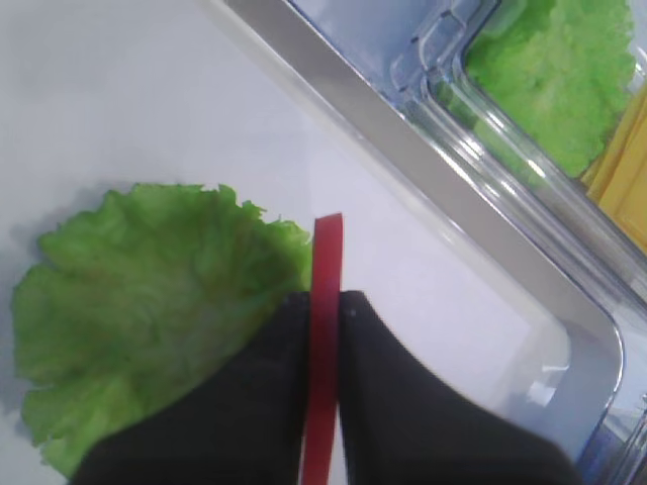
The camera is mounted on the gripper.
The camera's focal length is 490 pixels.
Comparing the surface at [150, 98] and the surface at [196, 298], the smaller distance from the camera belongs to the surface at [196, 298].
Comparing the red tomato slice at [328, 253] and the surface at [603, 228], the smaller distance from the camera belongs to the red tomato slice at [328, 253].
Comparing the surface at [470, 191] and the surface at [433, 96], the smaller distance from the camera belongs to the surface at [433, 96].
Comparing the surface at [272, 86] and the surface at [214, 333], the smaller distance from the camera belongs to the surface at [214, 333].
Between the surface at [470, 191] and the red tomato slice at [328, 253], the distance is 124 millimetres.
Taking depth into account, the surface at [272, 86] and the surface at [150, 98] are 52 millimetres apart.
distance from the surface at [214, 333] to the surface at [603, 228] is roughly 153 millimetres
In the real scene, the surface at [196, 298] and the surface at [433, 96] are separated by 117 millimetres, point to point.
